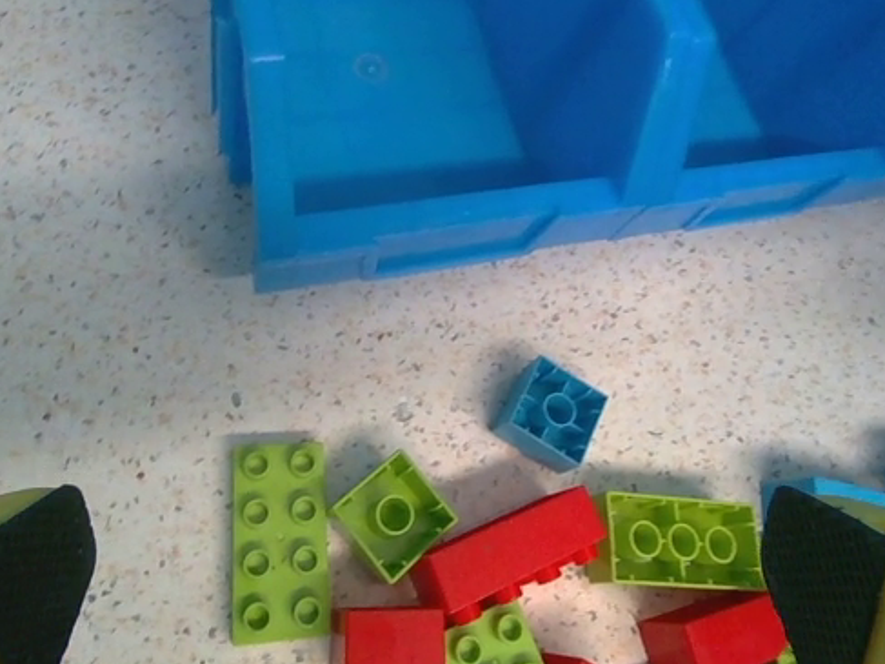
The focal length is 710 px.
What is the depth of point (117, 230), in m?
0.278
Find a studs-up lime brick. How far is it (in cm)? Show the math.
Position in the image: (278, 479)
Opposite edges: (281, 444), (281, 639)
Span in the image = 639 − 444 = 195 px
True span ≈ 6.2 cm
Depth = focal length × true span ÷ span in the image = 710 × 6.2 ÷ 195 = 22.6 cm
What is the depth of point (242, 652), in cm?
23.0
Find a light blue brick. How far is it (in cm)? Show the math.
Position in the image: (549, 419)
Opposite edges: (529, 457), (573, 377)
Span in the image = √((573 − 529)² + (457 − 377)²) = 91 px
True span ≈ 3.6 cm
Depth = focal length × true span ÷ span in the image = 710 × 3.6 ÷ 91 = 28.1 cm
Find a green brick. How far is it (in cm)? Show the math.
Position in the image: (666, 541)
Opposite edges: (676, 586), (683, 498)
Span in the image = √((683 − 676)² + (586 − 498)²) = 88 px
True span ≈ 3.2 cm
Depth = focal length × true span ÷ span in the image = 710 × 3.2 ÷ 88 = 25.8 cm
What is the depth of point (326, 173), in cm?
30.9
